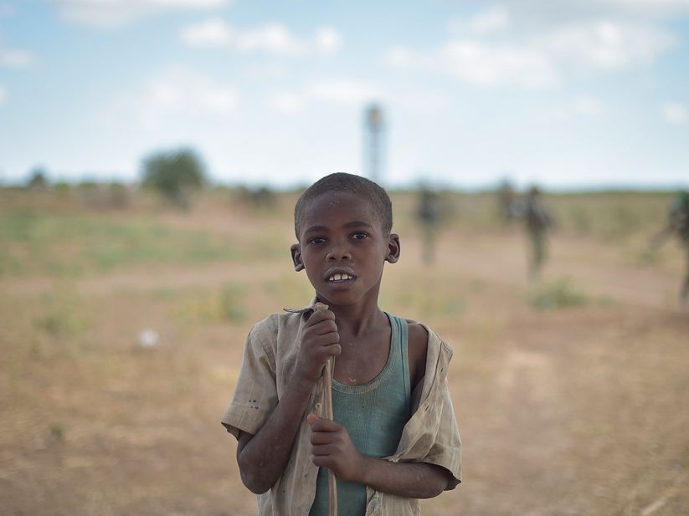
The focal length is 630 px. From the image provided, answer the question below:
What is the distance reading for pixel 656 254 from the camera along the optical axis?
64.3 feet

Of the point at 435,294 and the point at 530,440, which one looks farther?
the point at 435,294

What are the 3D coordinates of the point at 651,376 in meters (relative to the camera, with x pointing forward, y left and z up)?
(6.09, -3.01, -1.17)

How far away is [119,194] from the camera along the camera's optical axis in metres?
38.3

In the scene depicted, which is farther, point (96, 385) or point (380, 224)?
point (96, 385)

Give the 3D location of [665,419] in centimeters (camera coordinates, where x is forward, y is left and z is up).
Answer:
(485, -250, -126)

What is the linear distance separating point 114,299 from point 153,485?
721cm

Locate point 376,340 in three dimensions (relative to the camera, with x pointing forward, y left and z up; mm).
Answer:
(1654, -84, -218)

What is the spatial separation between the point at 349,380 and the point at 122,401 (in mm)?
4197

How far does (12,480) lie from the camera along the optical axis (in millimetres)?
3557

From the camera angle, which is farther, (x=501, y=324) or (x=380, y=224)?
(x=501, y=324)

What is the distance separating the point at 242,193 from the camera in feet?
142

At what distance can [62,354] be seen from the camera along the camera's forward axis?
6.04 meters

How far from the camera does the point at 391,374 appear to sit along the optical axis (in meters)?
1.63

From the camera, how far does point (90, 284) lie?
12.6 m

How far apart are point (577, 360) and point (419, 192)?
42.8 ft

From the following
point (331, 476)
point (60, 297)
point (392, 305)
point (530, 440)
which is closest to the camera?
point (331, 476)

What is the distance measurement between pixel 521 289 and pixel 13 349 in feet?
31.8

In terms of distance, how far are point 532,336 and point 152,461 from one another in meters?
5.49

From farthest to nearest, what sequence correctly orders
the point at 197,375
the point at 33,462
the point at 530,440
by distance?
the point at 197,375 > the point at 530,440 > the point at 33,462

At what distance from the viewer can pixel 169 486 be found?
395cm

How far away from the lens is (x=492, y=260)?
1995cm

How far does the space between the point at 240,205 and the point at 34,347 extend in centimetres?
3843
